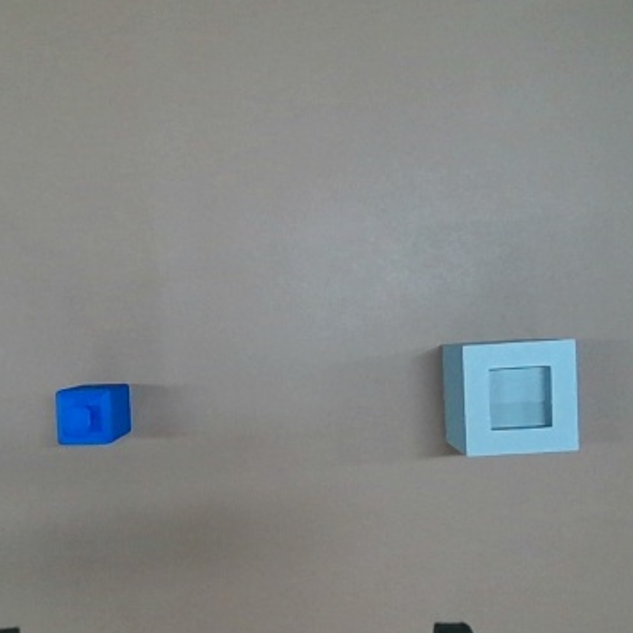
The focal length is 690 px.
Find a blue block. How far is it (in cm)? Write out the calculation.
Location: (94, 413)
Opposite edges: (91, 386), (95, 444)
Size in the image = sqrt((95 - 91)**2 + (444 - 386)**2) = 58 px
Real size ~ 4.7 cm
Depth = focal length * real size / size in the image = 690 * 4.7 / 58 = 55.9 cm
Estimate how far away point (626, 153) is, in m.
0.61
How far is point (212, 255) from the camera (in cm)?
62.8
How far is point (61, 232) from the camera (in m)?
0.63
